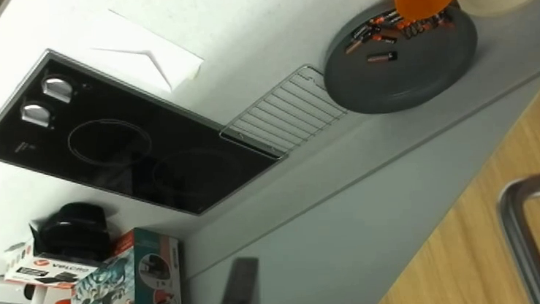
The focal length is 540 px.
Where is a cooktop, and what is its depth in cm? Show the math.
Pixel: (85, 130)
Edges: (10, 101), (257, 175)
Size in pixels = √((257 - 10)² + (175 - 101)²) = 258 px
True size ≈ 48.8 cm
Distance from the camera = focal length · true size / size in pixels = 540 · 48.8 / 258 = 102.1 cm
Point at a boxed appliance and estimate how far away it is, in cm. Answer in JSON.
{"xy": [127, 297], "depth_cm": 122.1}
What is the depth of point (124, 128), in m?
0.948
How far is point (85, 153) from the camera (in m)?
0.991
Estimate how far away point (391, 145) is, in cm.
102.1
